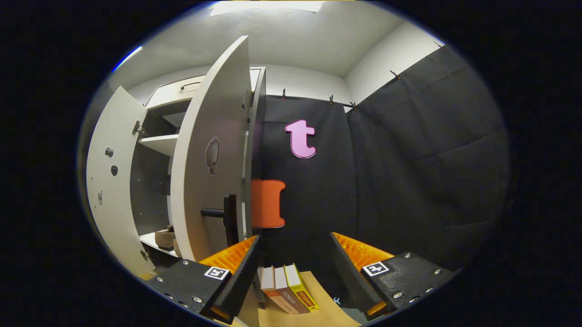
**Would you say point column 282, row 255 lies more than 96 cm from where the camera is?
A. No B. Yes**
A. No

